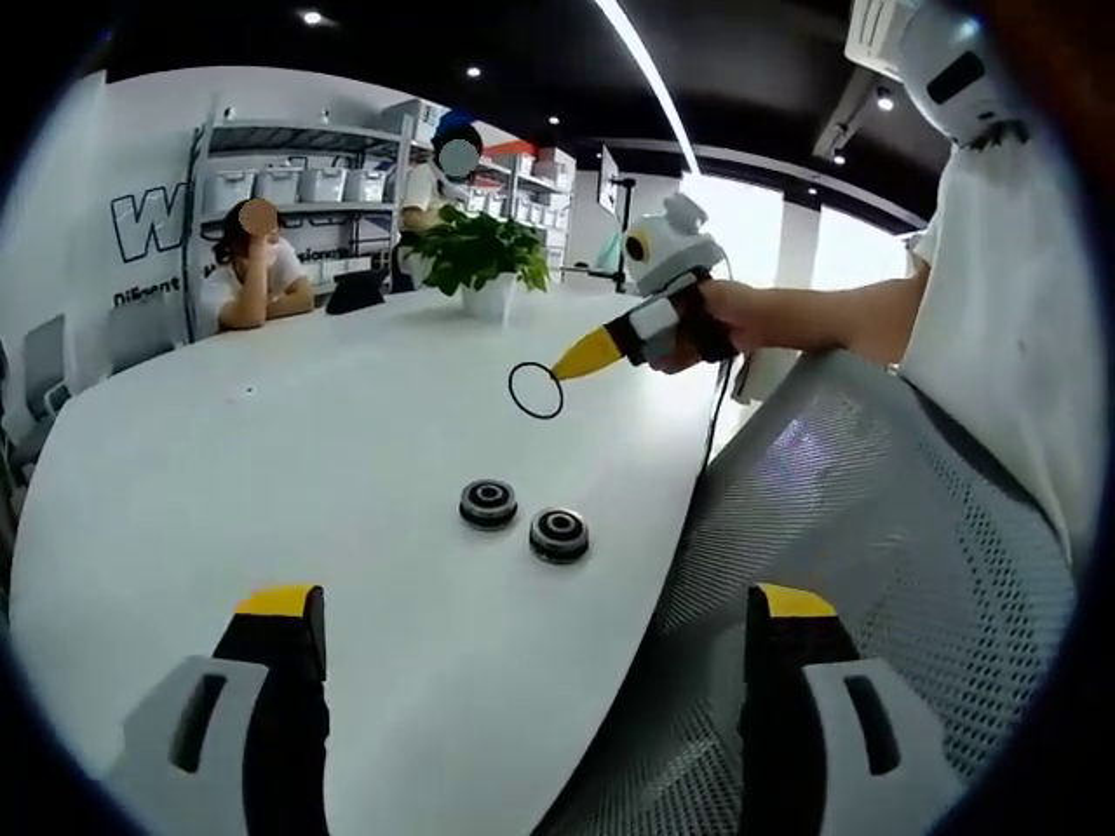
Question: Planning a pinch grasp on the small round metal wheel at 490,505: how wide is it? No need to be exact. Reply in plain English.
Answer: Edge to edge, the small round metal wheel at 490,505 spans 0.04 metres.

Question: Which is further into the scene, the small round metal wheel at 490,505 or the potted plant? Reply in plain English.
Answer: Comparing the small round metal wheel at 490,505 with the potted plant, the object at greater depth is the potted plant.

